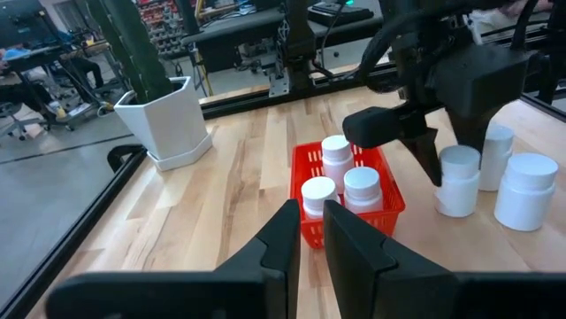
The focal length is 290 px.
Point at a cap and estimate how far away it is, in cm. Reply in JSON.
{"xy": [458, 155], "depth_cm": 28.6}
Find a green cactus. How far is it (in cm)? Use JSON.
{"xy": [152, 78], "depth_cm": 49.8}
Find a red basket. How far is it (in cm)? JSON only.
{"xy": [307, 151], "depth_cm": 40.4}
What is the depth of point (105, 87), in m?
3.569
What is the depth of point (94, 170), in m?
2.533
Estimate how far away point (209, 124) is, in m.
0.691
